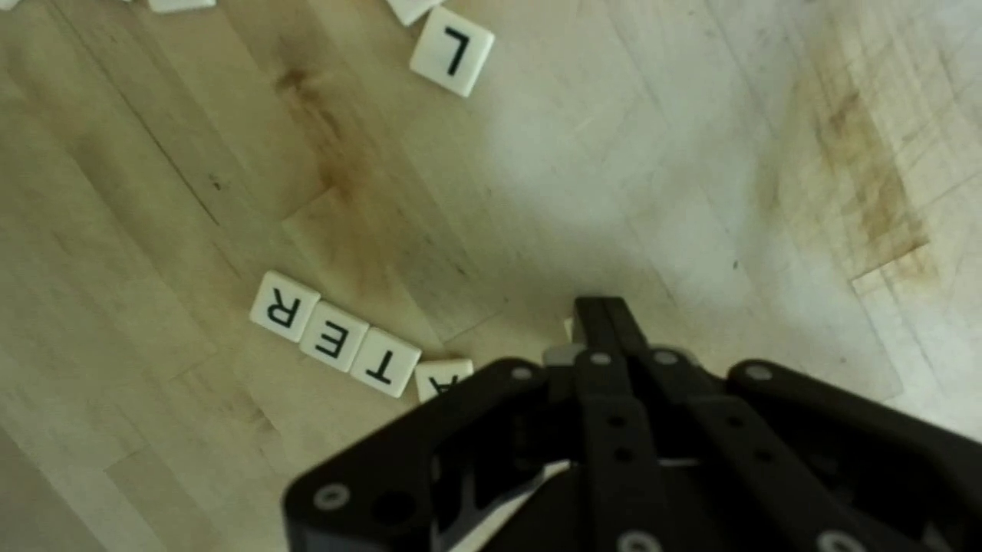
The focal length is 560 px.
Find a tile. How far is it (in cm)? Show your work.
Location: (455, 43)
Endpoints: (421, 36), (483, 67)
Apparent size = √((483 - 421)² + (67 - 36)²) = 69 px
Real size ≈ 1.9 cm
Depth = focal length · real size / apparent size = 560 · 1.9 / 69 = 15.4 cm
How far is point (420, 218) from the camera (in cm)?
17.5
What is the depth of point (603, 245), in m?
0.171
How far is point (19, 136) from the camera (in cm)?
18.2
